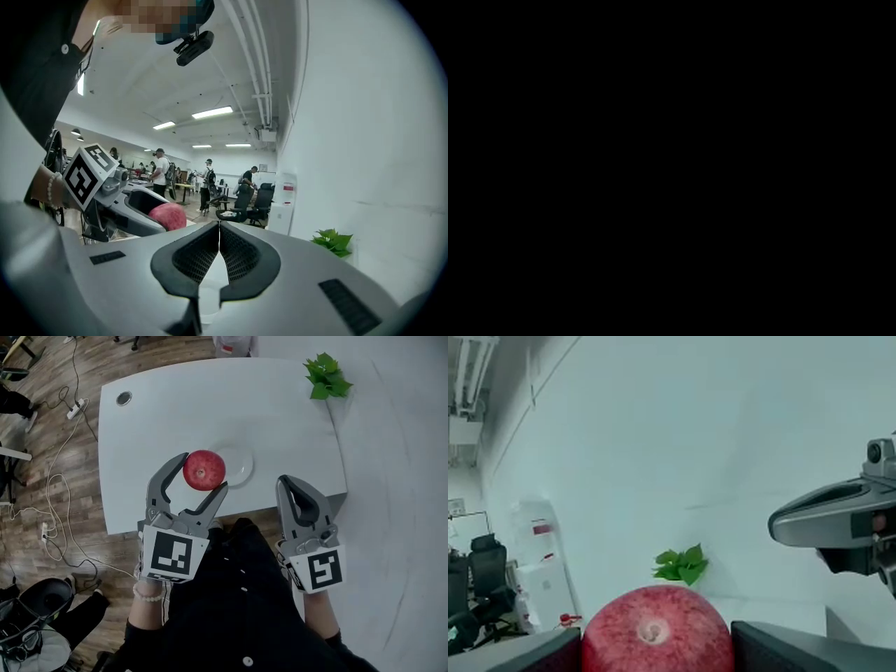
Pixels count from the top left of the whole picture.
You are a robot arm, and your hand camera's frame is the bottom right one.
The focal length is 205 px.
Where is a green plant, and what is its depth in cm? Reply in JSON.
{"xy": [683, 564], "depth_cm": 63.7}
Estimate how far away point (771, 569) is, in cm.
53.8
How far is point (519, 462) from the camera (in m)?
1.802
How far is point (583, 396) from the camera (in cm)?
97.6
